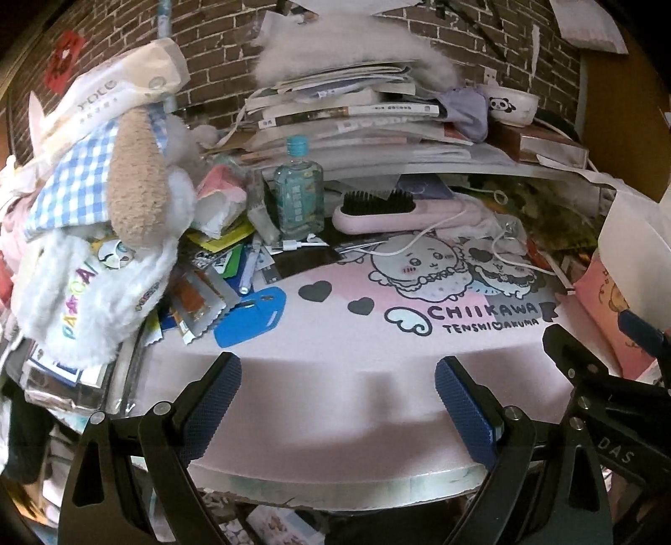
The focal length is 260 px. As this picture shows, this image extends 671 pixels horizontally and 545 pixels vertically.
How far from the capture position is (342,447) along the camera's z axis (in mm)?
131

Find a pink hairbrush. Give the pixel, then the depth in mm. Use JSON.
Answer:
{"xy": [399, 212], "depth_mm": 269}

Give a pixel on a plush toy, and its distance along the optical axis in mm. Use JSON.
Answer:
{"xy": [134, 185], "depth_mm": 109}

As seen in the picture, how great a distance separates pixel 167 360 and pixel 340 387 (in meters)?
0.138

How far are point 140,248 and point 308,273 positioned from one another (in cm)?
15.0

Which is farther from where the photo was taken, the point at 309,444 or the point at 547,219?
the point at 547,219

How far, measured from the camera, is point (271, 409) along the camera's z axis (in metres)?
0.149

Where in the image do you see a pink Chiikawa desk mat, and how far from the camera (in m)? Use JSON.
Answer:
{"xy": [336, 356], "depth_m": 0.178}

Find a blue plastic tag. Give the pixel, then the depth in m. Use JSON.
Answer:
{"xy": [252, 317], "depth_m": 0.202}

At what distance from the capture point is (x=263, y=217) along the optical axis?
9.38 inches

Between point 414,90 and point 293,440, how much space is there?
1.462 ft

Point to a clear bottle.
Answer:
[299,193]

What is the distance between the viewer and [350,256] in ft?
0.850

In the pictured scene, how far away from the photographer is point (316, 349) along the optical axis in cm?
18.3

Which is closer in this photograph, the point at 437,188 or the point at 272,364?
the point at 272,364

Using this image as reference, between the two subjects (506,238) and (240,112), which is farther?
(240,112)

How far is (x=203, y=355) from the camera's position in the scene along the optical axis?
176 millimetres

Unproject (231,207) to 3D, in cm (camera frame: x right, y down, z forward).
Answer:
(-10.4, -7.9, 23.7)

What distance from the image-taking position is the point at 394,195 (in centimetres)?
27.2

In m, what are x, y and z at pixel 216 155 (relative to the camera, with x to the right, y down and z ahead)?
(-0.186, -0.204, 0.335)

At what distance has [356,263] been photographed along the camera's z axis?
0.251m

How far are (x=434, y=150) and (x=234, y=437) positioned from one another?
346 mm
